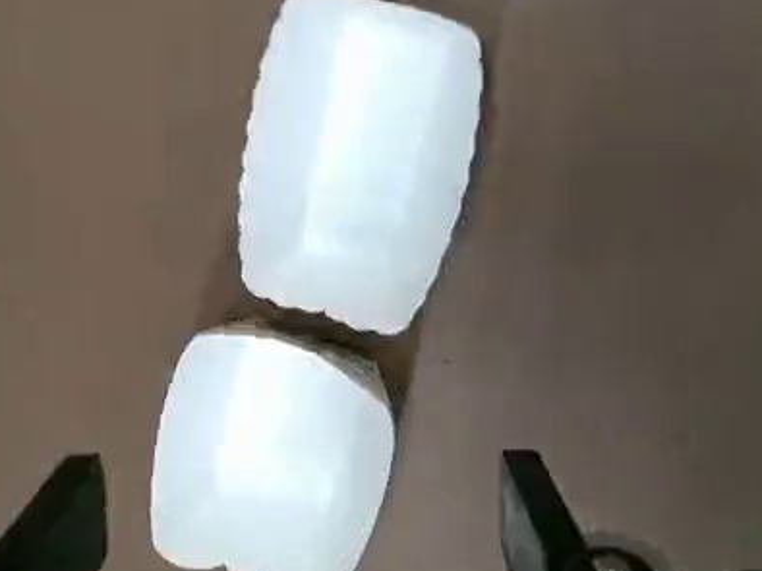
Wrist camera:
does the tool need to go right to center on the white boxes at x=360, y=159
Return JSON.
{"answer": true}
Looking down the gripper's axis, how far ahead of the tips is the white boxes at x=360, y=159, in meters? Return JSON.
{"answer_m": 0.135}
